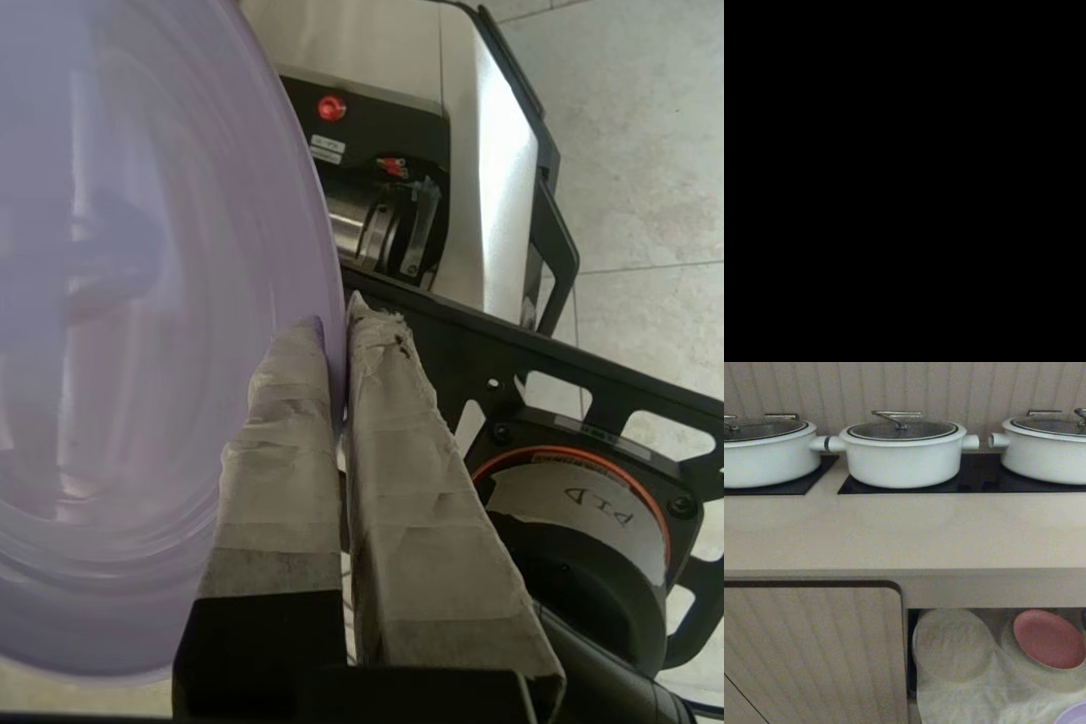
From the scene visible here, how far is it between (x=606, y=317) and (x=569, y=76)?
0.314m

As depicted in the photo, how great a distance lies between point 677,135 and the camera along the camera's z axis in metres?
0.837

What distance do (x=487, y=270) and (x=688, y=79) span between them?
349mm

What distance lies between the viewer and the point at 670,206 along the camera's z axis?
0.867 meters

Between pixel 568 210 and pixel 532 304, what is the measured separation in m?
0.209

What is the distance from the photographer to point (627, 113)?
2.782ft

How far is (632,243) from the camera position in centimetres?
89.7

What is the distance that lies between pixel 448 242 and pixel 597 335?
33.1 cm

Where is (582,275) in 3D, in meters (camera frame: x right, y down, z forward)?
(0.290, -0.116, 0.934)

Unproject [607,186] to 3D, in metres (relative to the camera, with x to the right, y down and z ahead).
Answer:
(0.306, -0.221, 0.884)

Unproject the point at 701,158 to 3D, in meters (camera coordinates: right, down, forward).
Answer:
(0.396, -0.240, 0.836)

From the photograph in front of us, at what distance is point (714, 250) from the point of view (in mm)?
866

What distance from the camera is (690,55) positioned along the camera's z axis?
2.643 ft

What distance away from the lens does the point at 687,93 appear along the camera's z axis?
2.687 feet

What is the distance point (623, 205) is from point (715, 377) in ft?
0.833

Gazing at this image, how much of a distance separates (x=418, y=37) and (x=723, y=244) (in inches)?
18.11

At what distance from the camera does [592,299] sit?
37.01 inches

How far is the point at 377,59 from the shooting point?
69.1 cm
